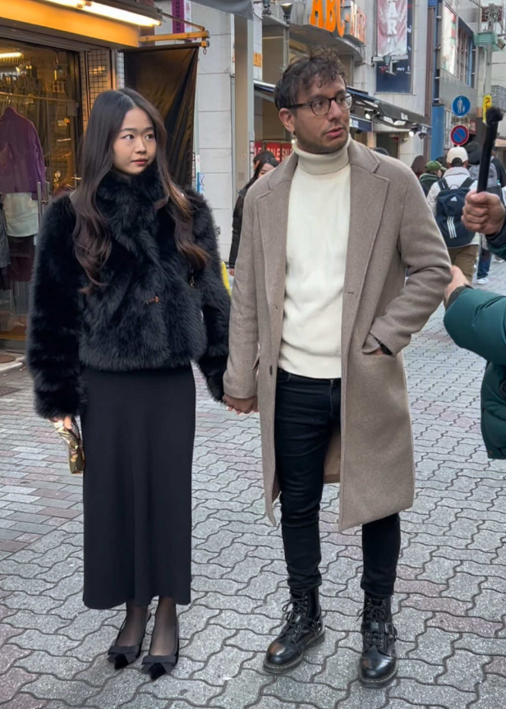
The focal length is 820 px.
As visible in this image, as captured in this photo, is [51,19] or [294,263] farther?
[51,19]

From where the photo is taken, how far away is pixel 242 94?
9.94 metres

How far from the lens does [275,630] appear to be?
133 inches

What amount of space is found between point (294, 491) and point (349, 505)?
24cm

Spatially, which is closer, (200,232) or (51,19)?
(200,232)

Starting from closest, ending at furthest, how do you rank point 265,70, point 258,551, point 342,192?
point 342,192, point 258,551, point 265,70

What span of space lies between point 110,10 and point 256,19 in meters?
7.62

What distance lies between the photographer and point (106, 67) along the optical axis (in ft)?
29.2

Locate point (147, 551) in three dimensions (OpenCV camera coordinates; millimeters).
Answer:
(-402, 746, 3100)

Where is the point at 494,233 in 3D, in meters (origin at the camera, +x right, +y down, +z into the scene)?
(0.76, -0.38, 2.60)

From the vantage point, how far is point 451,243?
29.4ft

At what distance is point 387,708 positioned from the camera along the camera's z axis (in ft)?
9.33

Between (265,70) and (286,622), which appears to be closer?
(286,622)

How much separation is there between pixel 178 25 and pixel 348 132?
9.65 m

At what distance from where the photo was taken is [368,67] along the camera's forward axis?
77.9 feet

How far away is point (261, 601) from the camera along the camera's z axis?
3.63m

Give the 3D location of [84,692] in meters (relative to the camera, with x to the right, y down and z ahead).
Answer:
(-0.62, 1.24, 2.98)

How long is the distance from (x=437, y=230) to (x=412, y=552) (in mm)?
1896

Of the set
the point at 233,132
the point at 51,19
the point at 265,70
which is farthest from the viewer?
the point at 265,70

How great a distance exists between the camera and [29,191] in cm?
816

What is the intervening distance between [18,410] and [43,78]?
12.4ft

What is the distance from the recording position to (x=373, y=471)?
9.63 ft

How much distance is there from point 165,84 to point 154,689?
6.61 m
